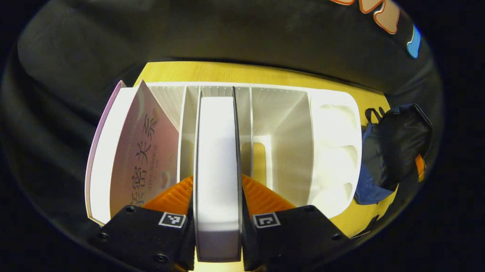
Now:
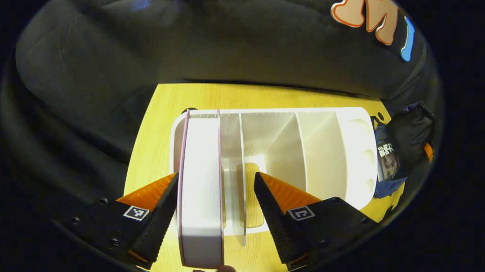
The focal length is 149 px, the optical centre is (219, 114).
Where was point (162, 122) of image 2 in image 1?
hidden
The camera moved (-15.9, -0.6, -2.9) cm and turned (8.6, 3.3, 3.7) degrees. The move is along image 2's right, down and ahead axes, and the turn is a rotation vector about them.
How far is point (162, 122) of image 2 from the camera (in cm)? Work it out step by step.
Match in image 1: hidden, so can't triangulate
Depth by eye ≈ 40.1 cm
